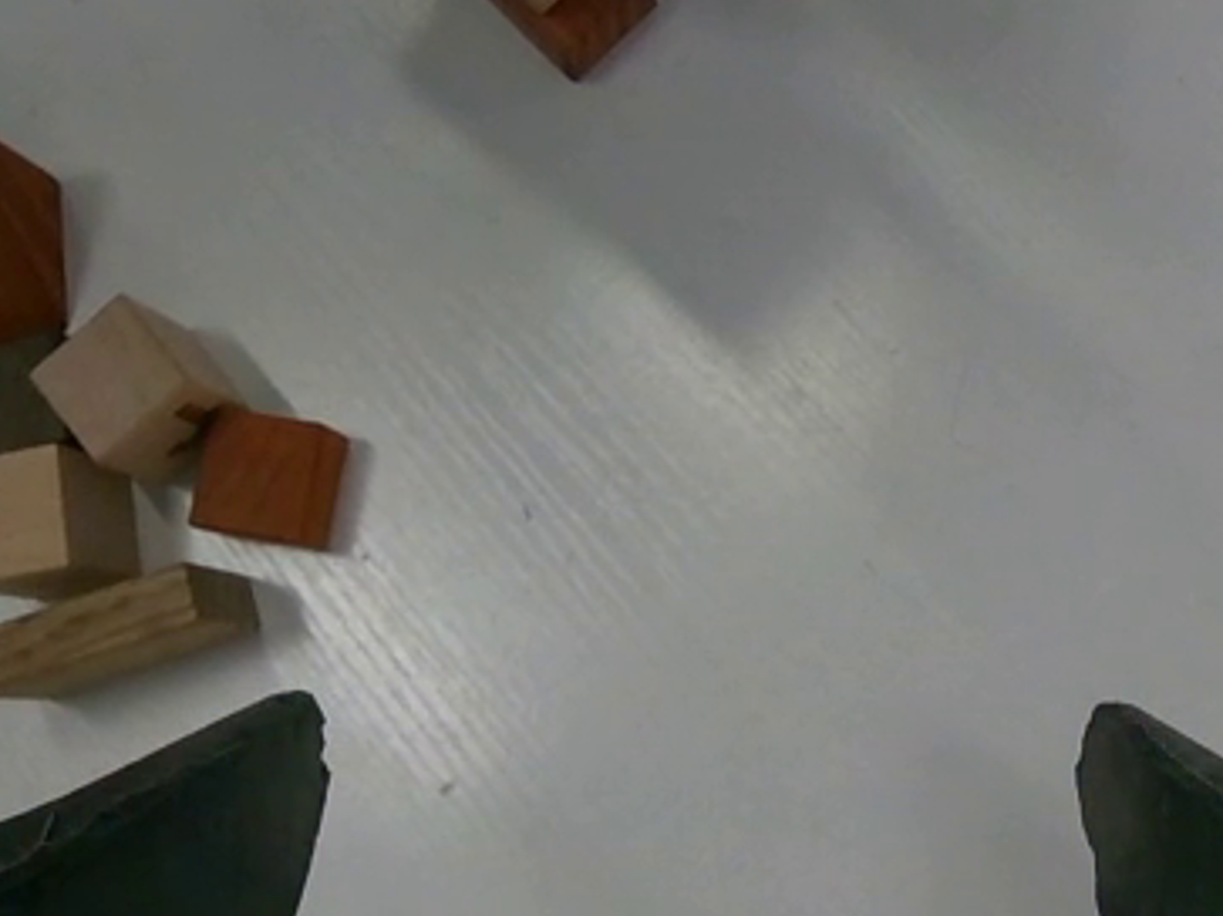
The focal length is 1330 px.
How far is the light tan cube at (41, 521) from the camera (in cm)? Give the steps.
Real size ≈ 3.5 cm
Endpoints: (34, 450), (49, 598)
Apparent size = sqrt((49 - 34)^2 + (598 - 450)^2) = 149 px
Depth = focal length * real size / apparent size = 1330 * 3.5 / 149 = 31.2 cm
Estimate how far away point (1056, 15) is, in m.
0.318
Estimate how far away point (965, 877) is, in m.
0.297
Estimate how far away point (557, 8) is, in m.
0.317
